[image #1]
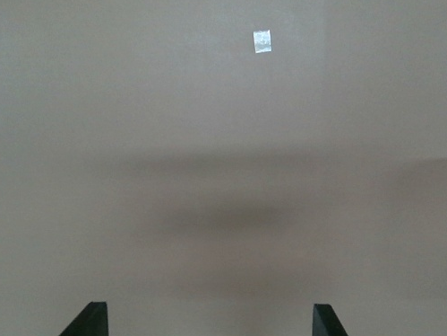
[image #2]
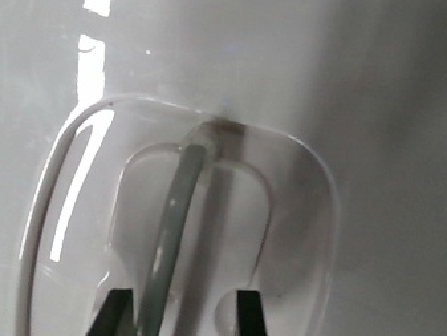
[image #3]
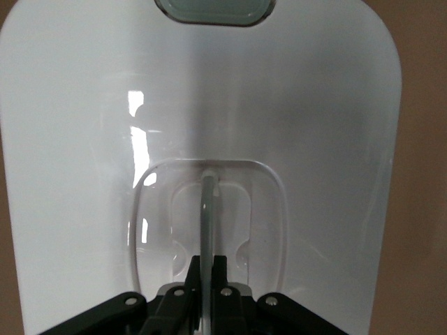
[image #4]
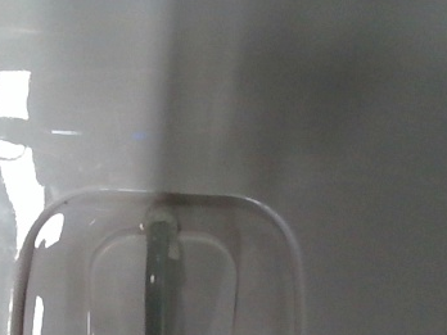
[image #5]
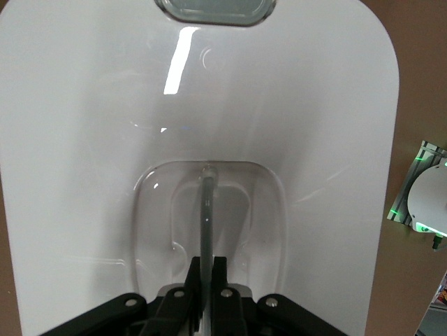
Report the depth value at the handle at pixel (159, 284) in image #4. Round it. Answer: 0.18 m
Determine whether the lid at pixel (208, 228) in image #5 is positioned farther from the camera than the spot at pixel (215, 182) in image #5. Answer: no
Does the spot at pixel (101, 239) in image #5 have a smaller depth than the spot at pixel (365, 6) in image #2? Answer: no
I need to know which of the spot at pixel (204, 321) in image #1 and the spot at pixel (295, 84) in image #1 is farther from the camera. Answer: the spot at pixel (204, 321) in image #1
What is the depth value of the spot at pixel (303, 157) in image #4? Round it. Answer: 0.21 m
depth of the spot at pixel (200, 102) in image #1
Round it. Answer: 0.51 m
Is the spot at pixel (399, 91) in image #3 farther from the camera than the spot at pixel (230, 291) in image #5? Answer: yes
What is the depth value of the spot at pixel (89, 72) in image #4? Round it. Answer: 0.20 m
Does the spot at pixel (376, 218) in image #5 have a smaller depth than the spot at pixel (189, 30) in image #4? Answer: no
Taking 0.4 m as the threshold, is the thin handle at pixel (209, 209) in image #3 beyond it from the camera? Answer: no
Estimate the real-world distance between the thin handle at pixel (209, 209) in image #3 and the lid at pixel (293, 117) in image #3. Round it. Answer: 0.09 m
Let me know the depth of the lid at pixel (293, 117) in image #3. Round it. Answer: 0.20 m
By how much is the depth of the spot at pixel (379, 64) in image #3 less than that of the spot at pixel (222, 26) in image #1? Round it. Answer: 0.28 m
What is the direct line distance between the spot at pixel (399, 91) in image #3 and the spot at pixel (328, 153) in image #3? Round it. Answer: 0.07 m
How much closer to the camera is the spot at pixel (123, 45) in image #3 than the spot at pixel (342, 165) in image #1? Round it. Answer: 0.35 m
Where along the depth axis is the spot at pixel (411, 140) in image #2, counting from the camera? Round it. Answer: 0.17 m
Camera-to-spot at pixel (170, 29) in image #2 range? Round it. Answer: 0.16 m
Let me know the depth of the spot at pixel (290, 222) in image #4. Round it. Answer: 0.21 m
